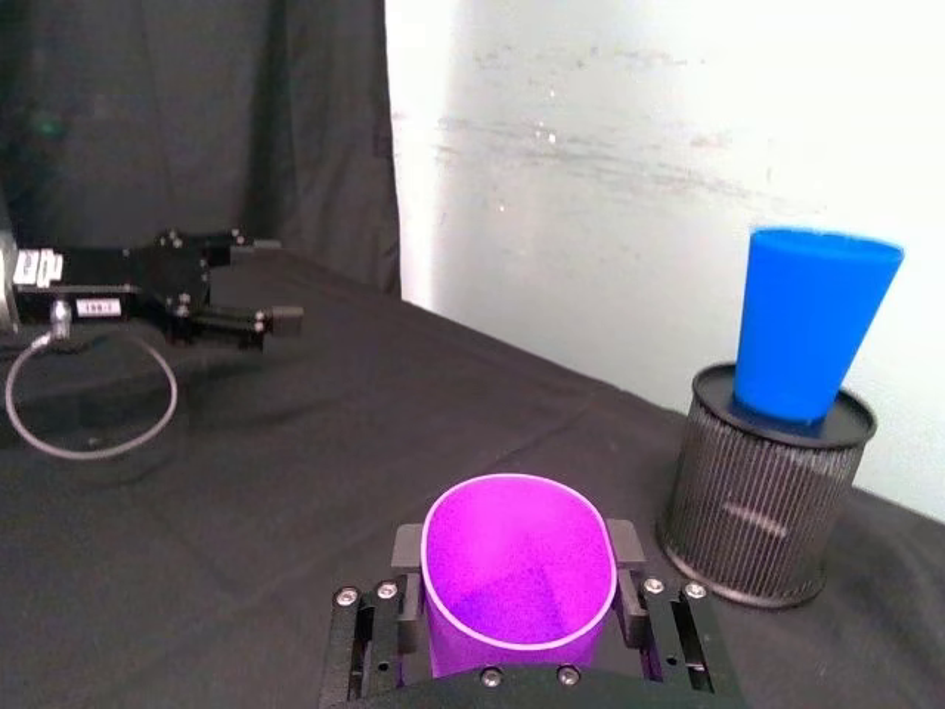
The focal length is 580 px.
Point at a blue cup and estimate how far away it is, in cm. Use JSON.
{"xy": [815, 287], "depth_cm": 24.2}
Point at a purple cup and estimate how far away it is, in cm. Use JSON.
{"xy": [517, 554], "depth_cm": 17.1}
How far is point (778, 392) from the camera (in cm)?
27.0
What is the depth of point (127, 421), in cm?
41.0
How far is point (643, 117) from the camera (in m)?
0.724
